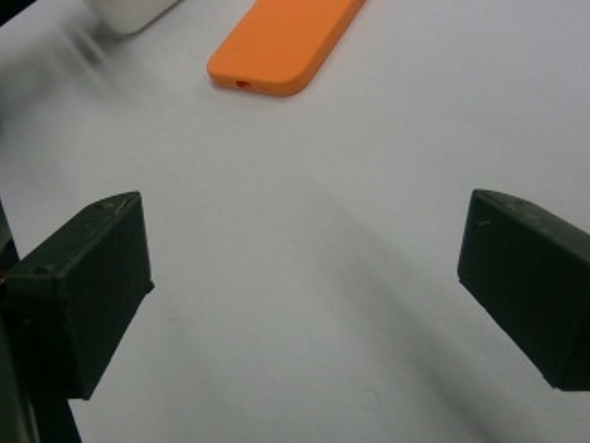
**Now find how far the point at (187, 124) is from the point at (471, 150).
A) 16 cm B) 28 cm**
A) 16 cm

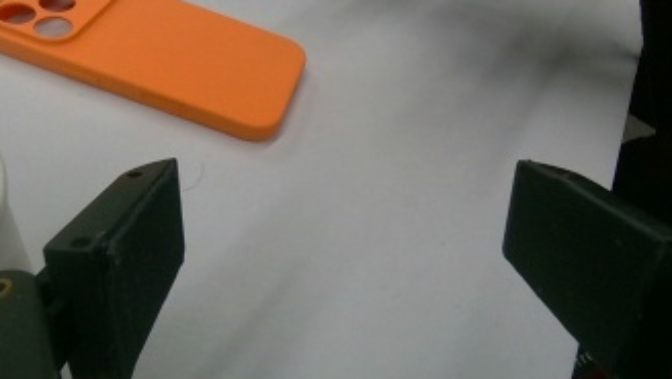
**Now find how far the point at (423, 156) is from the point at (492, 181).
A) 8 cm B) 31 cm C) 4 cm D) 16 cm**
C) 4 cm

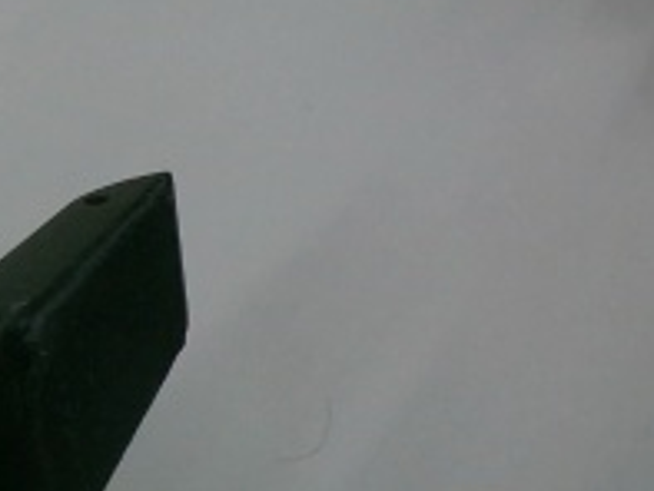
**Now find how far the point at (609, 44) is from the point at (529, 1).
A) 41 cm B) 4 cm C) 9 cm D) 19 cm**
B) 4 cm

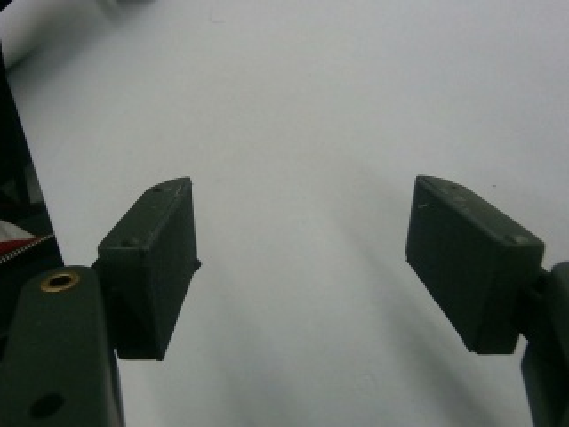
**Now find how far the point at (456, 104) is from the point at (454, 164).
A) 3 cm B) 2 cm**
A) 3 cm

